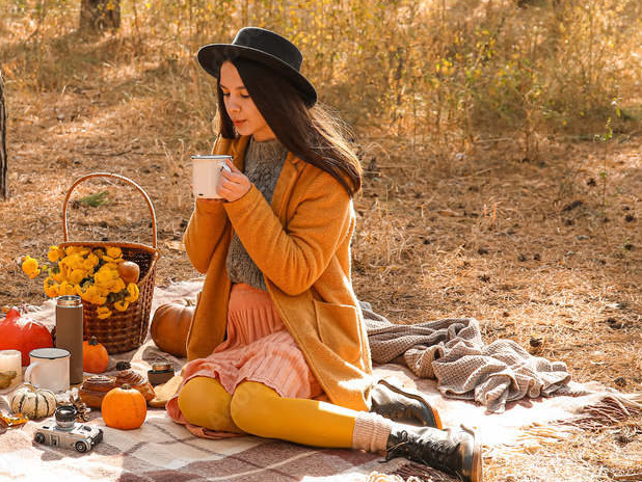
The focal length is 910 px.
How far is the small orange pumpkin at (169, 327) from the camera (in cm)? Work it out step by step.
Endpoints: (179, 299), (179, 356)
Physical span ≈ 27.7 cm
Apparent span = 356 - 299 = 57 px
Depth = focal length * physical span / apparent span = 910 * 27.7 / 57 = 442.2 cm
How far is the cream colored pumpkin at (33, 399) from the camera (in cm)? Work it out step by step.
Endpoints: (12, 396), (55, 410)
Physical span ≈ 17.5 cm
Apparent span = sqrt((55 - 12)^2 + (410 - 396)^2) = 45 px
Depth = focal length * physical span / apparent span = 910 * 17.5 / 45 = 353.9 cm
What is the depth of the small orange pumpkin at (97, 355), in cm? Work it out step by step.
Endpoints: (94, 336), (94, 373)
Physical span ≈ 17.0 cm
Apparent span = 373 - 336 = 37 px
Depth = focal length * physical span / apparent span = 910 * 17.0 / 37 = 418.1 cm
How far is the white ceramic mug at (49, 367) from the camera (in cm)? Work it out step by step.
Endpoints: (23, 374), (69, 374)
Physical span ≈ 19.1 cm
Apparent span = 69 - 23 = 46 px
Depth = focal length * physical span / apparent span = 910 * 19.1 / 46 = 377.8 cm
